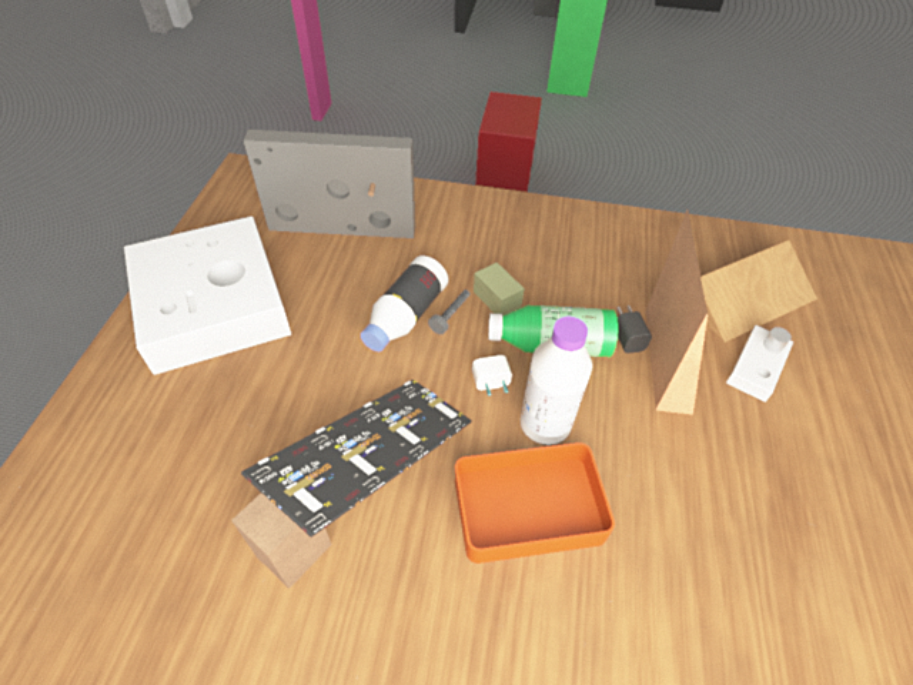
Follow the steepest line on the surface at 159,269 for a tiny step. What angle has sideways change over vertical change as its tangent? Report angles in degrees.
90

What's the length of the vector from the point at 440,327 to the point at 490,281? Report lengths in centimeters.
8.4

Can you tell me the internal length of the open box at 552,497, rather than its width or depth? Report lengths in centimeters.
12.9

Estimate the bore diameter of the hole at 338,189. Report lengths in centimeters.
2.9

